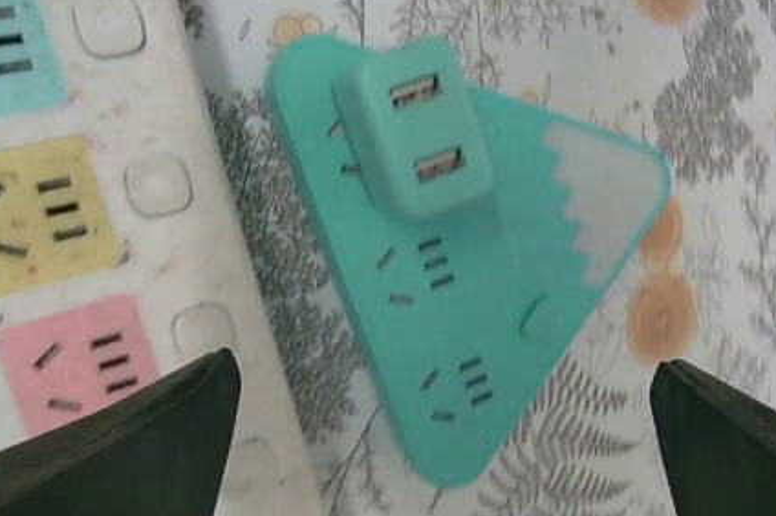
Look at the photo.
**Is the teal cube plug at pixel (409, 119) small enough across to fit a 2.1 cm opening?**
no

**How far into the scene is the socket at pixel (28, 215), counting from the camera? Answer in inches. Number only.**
7.0

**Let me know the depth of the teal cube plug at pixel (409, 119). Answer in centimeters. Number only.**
16.9

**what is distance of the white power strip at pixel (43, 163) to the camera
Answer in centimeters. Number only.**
17.7

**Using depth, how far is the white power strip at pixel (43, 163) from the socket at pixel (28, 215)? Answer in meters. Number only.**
0.013

